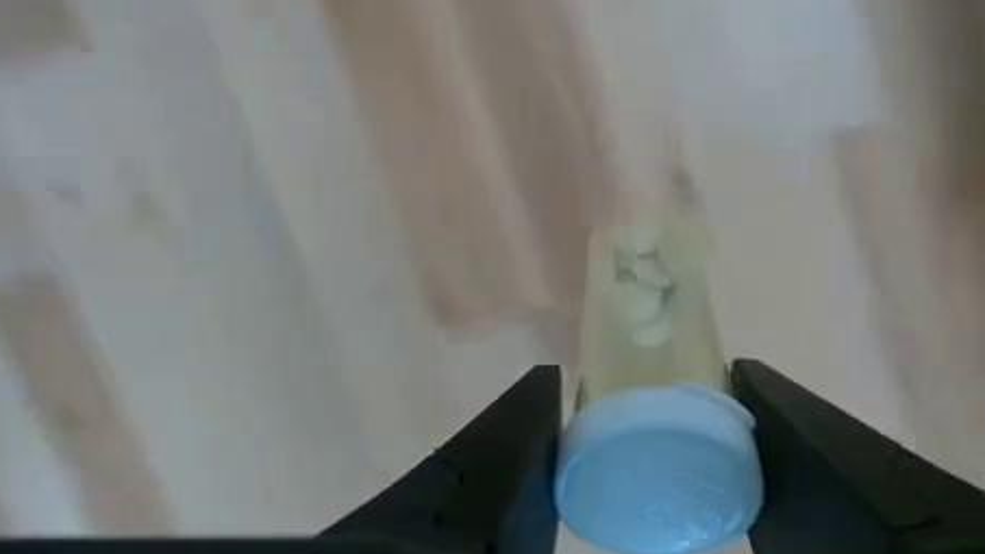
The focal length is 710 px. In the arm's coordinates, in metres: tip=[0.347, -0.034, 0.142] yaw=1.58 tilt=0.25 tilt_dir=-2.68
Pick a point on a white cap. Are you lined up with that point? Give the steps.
White cap: at (657, 485)
Spot straight below the gripper: (645, 393)
Gap right in the picture: about 0.002 m
Gap up in the picture: about -0.003 m
Picture right, in the arm's axes = (cos(yaw), sin(yaw)) = (cos(1.58), sin(1.58)) = (-0.009, 1.000)
Picture up, in the arm's axes = (-sin(yaw), cos(yaw)) = (-1.000, -0.009)
Move = gap right * picture right + gap up * picture up = 0.002 * (-0.009, 1.000) + (-0.003) * (-1.000, -0.009) = (0.003, 0.002) m
Target = tip + move = (0.347, -0.034) + (0.003, 0.002) = (0.350, -0.032) m
Distance to move = sqrt(0.003^2 + 0.002^2) = 0.004 m
Lined up (within 0.02 m)? 0.004 < 0.02, so yes
